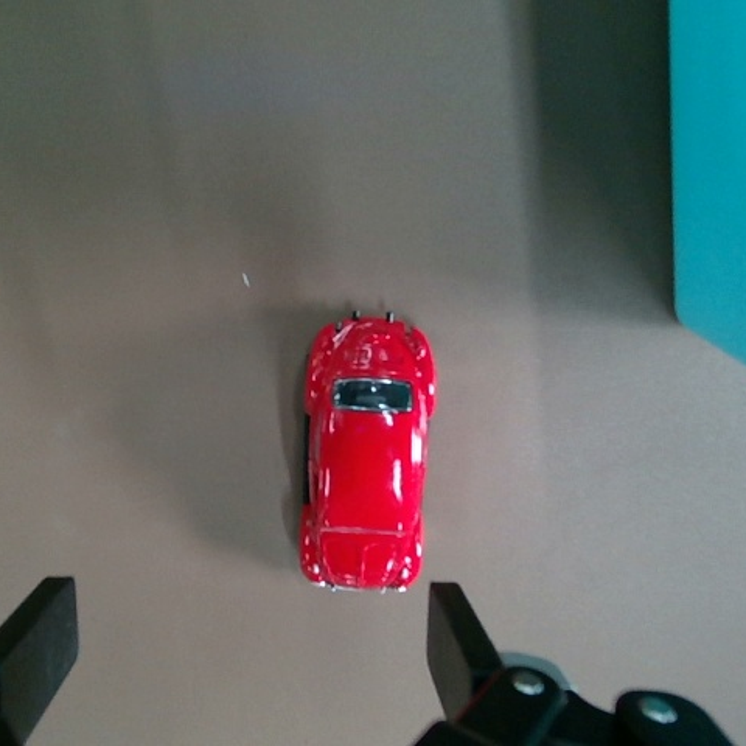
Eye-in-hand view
gripper approach distance the box at 734,171 = 6 mm.
gripper approach distance the red beetle toy at 366,451 = 39 mm.
the box at 734,171 left/right of gripper = Right.
sideways alignment to the red beetle toy at 366,451 = 34 mm to the right.
